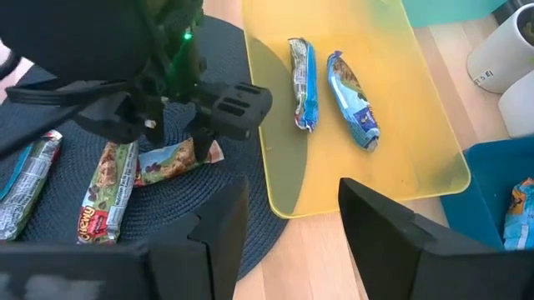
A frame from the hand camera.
The sideways direction that takes the gripper toward the blue tray at <499, 159> is right.
Shifting the yellow tray at <414, 169> onto where the blue tray at <499, 159> is means going, along the camera's axes, 9.4 centimetres right, 1.2 centimetres up and 0.7 centimetres back.
